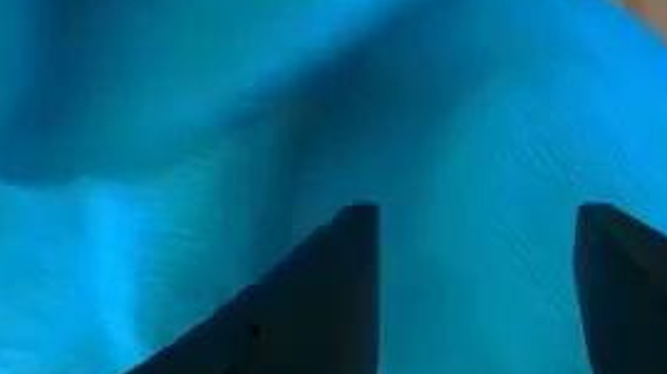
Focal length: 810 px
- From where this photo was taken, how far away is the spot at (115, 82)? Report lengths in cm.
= 16.8
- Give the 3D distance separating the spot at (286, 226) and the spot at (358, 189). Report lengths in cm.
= 1.6
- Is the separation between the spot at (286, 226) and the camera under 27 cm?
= Yes
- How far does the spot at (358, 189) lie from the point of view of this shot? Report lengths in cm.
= 16.2
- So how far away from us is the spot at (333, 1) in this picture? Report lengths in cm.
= 15.7
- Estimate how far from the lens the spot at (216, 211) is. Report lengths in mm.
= 160
